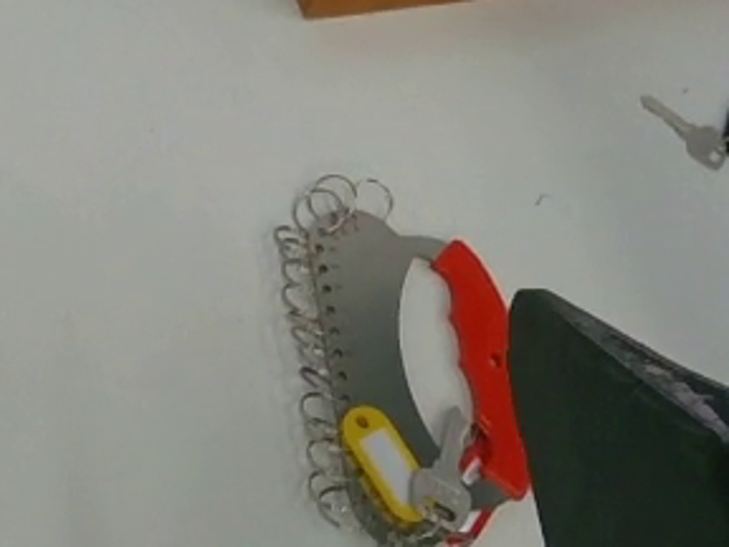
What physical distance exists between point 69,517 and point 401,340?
15.7 centimetres

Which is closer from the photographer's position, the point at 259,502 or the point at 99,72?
the point at 259,502

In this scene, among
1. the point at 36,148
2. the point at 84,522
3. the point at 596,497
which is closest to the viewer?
the point at 596,497

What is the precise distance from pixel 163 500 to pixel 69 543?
0.04m

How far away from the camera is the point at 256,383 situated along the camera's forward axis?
40.4cm

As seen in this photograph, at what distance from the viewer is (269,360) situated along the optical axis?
0.41 metres

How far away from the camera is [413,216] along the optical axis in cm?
46.4

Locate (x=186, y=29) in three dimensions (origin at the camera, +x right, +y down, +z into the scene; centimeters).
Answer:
(-8.8, -12.0, 47.3)

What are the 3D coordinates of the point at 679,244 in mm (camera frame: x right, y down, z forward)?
(152, -15, 504)

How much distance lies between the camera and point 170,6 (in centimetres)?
47.6

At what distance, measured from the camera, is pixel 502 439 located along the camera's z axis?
42.1 centimetres

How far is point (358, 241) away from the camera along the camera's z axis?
0.45 m

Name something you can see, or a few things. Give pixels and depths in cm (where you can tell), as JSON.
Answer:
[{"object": "yellow-capped key", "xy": [375, 464], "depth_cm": 39.6}, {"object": "curved red band", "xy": [482, 350]}]

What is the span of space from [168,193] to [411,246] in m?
0.11

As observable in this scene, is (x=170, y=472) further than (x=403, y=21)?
No

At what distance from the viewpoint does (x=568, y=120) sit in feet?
1.70

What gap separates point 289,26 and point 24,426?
0.24 meters

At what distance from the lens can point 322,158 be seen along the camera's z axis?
463mm
